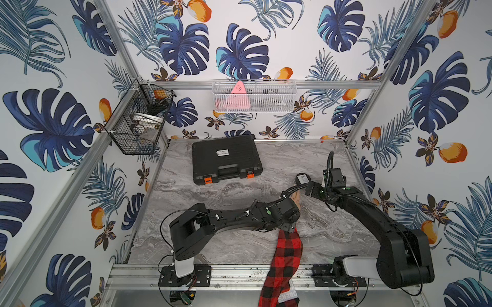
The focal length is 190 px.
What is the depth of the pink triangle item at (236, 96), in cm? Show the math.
Opposite edges: (236, 83), (236, 109)
Actual size ≈ 11.9 cm
Size in the image = 109 - 83 = 26 px
Depth = focal length × actual size / size in the image = 190 × 11.9 / 26 = 87.0 cm
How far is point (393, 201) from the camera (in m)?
0.88
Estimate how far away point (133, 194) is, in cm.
93.6
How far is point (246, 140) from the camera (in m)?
1.15
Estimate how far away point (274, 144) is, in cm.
122.8
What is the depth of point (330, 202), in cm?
81.0
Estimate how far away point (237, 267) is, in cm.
79.3
